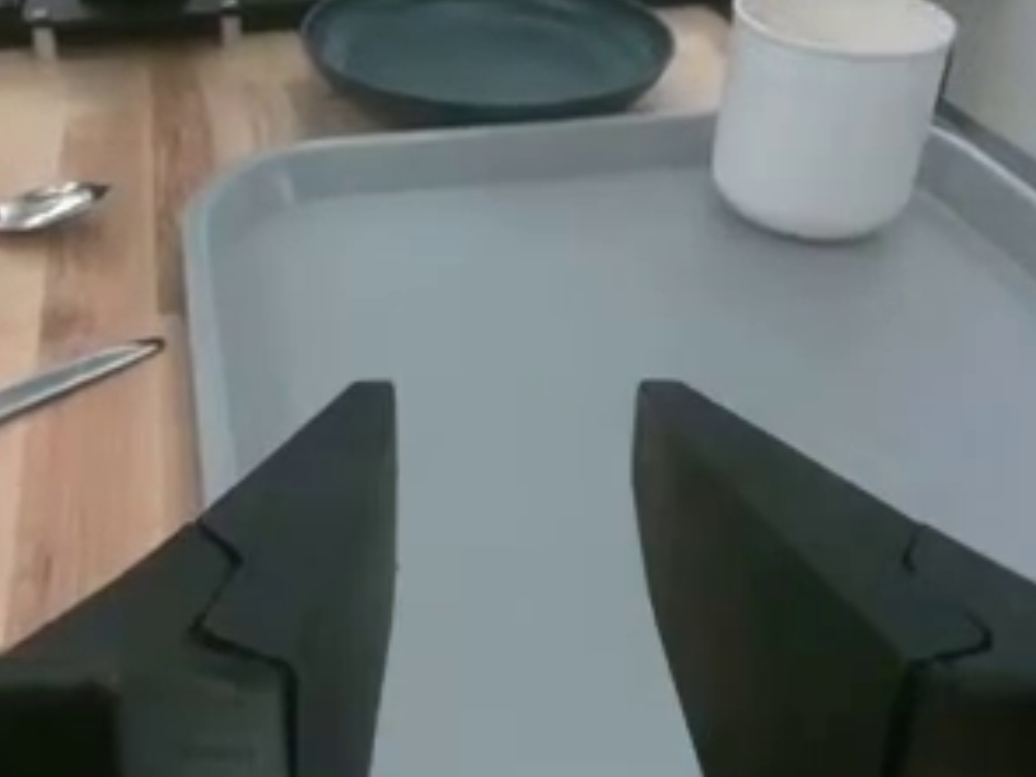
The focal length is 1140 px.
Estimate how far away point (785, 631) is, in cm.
7.3
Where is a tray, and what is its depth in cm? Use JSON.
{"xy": [498, 267], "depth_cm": 46.2}
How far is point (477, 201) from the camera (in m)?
0.510
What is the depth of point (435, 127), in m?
0.551
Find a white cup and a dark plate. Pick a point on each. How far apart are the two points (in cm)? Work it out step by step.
White cup: pixel (827, 68), depth ≈ 43.3 cm
Dark plate: pixel (453, 47), depth ≈ 65.5 cm
Difference across the image ≈ 14.0 cm
Depth difference = 65.5 - 43.3 = 22.2 cm
Total distance = √(difference across the image² + depth difference²) = √(14.0² + 22.2²) = 26.2 cm
